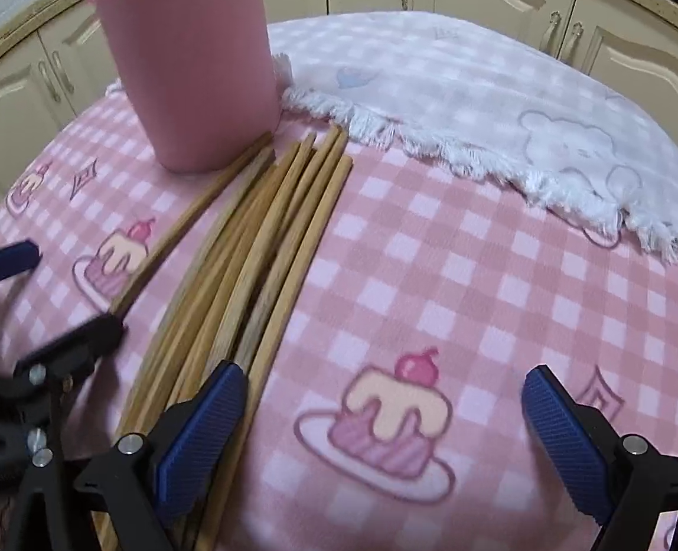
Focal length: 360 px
For this image, determine the depth of the chopsticks at [261, 237]. In millimetres, please.
around 148 millimeters

Is the white fringed cloth at [533, 120] in excess of 330 millimeters from the lens? Reply YES or NO.
NO

The cup at [195, 54] — depth, in millimetres?
around 127 millimeters

